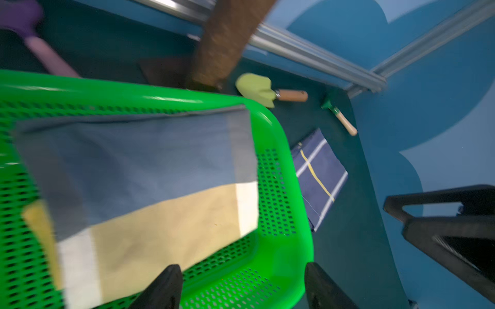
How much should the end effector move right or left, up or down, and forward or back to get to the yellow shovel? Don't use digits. Eighteen millimetres to the right / fifty millimetres up / three hundred forty-one millimetres forward
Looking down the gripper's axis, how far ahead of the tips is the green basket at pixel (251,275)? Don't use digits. Ninety-four millimetres
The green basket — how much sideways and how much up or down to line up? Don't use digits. Nine millimetres to the right / one hundred seventy-four millimetres down
